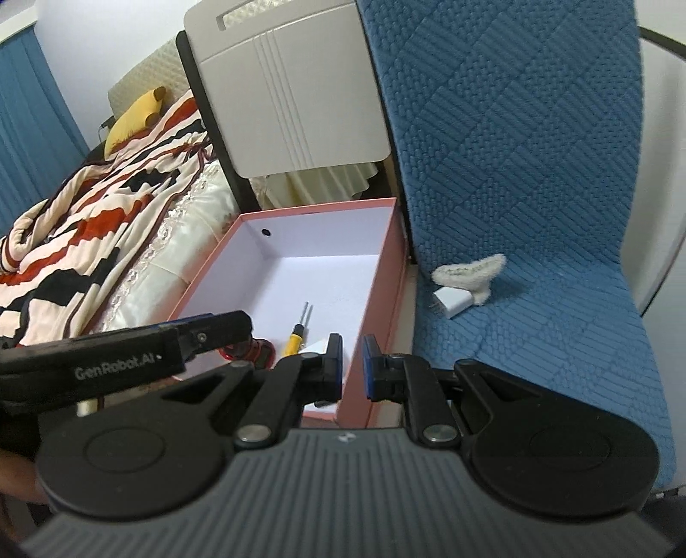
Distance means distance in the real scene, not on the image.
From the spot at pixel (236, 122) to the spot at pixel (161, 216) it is 25.3 cm.
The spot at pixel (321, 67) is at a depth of 39.0 cm.
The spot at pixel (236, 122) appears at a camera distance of 49.5 cm.
